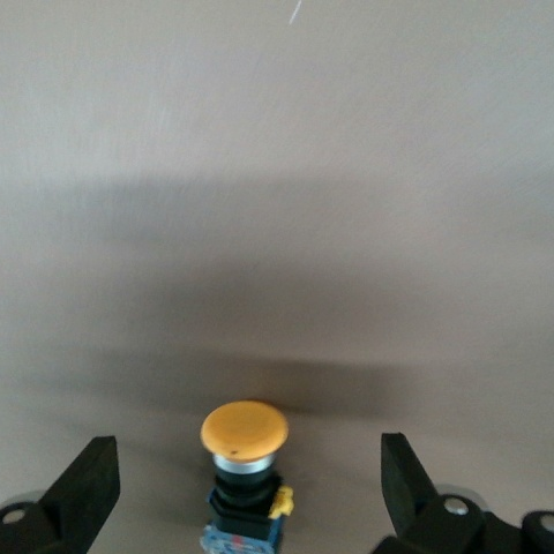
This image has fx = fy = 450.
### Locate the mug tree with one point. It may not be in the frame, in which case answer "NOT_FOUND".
NOT_FOUND

